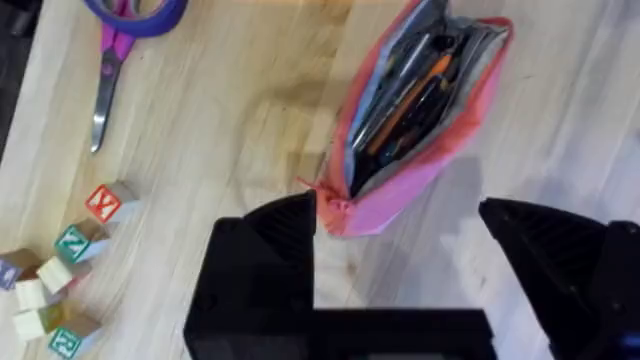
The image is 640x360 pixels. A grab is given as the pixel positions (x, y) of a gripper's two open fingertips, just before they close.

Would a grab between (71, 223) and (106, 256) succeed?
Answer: Yes

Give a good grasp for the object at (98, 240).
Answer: [[78, 217], [97, 262]]

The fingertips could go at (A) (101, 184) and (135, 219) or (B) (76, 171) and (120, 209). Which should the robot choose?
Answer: A

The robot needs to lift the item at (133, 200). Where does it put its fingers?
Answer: [[100, 181], [139, 220]]

